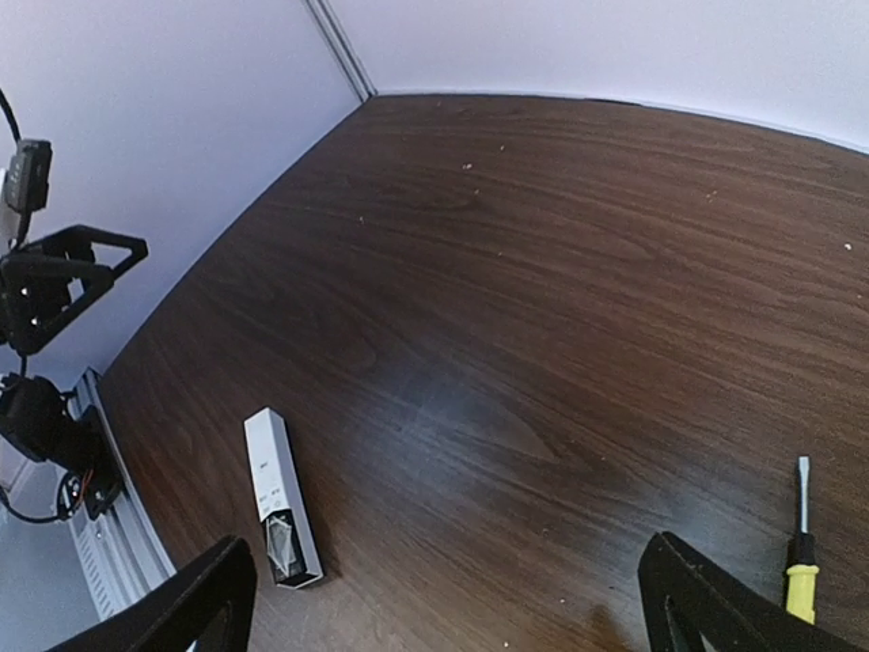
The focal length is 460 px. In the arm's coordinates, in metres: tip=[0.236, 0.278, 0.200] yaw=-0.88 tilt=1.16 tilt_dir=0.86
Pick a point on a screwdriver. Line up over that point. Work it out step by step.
Screwdriver: pixel (804, 569)
Going straight down, the gripper lands at: (567, 612)
Gap right in the image ≈ 0.139 m
Gap up in the image ≈ -0.010 m (measured parallel to the ground, though from here the point appears above the landing spot)
Image right, in the arm's axes = (cos(yaw), sin(yaw)) = (cos(-0.88), sin(-0.88)) = (0.637, -0.771)
Image up, in the arm's axes = (-sin(yaw), cos(yaw)) = (0.771, 0.637)
Move = gap right × image right + gap up × image up = 0.139 × (0.637, -0.771) + (-0.010) × (0.771, 0.637) = (0.081, -0.114) m
New position = tip + move = (0.236, 0.278) + (0.081, -0.114) = (0.317, 0.164) m
Length of the move = √(0.081² + (-0.114)²) = 0.140 m
Lined up before the move (within 0.02 m)? 0.140 ≥ 0.02, so no
